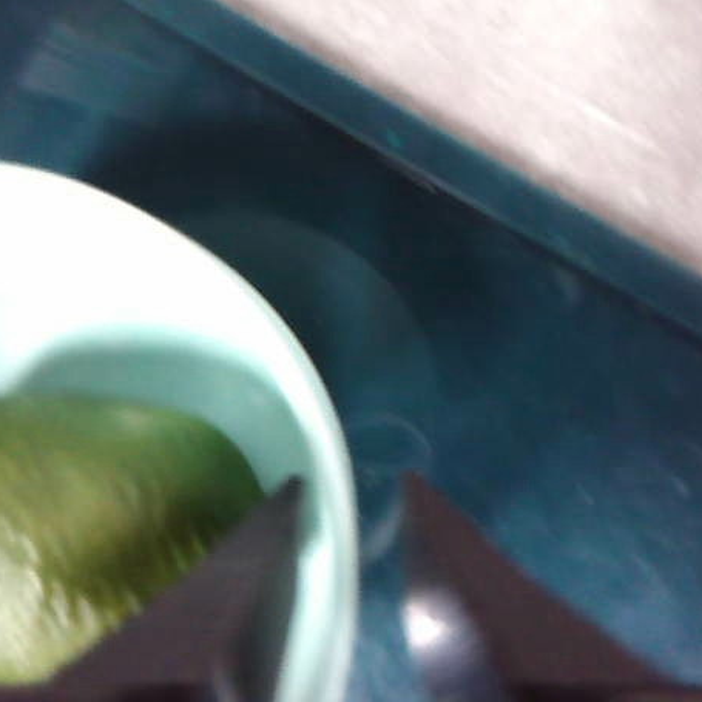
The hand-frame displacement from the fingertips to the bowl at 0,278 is 63 mm to the left, 36 mm up and 16 mm forward.
